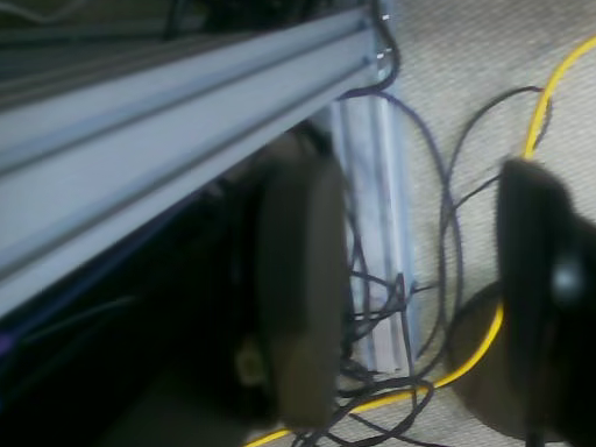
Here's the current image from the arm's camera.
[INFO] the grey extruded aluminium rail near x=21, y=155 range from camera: 22.7 centimeters
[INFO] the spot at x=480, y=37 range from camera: 61.2 centimeters
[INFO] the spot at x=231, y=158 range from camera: 35.4 centimeters
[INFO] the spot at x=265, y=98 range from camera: 38.7 centimeters
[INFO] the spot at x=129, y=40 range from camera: 77.4 centimeters
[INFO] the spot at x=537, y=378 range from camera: 8.9 centimeters
